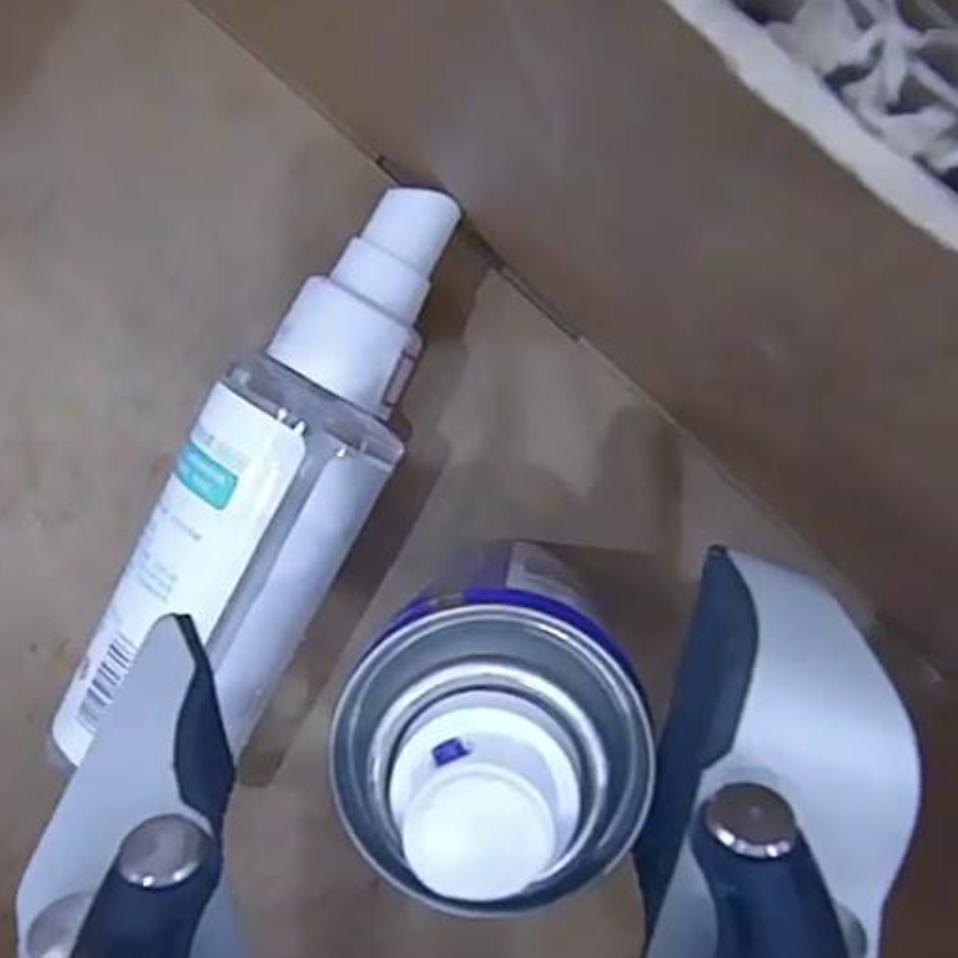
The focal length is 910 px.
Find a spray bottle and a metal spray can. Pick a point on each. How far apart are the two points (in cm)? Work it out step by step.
Spray bottle: at (291, 449), depth: about 17.4 cm
Metal spray can: at (493, 740), depth: about 10.7 cm
Gap across the image: about 5.8 cm
Depth gap = 17.4 - 10.7 = 6.7 cm
Straight-line distance = sqrt(gap across the image^2 + depth gap^2) = sqrt(5.8^2 + 6.7^2) = 8.9 cm
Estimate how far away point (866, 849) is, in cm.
8.5
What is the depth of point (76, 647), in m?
0.224
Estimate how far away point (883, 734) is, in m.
0.089
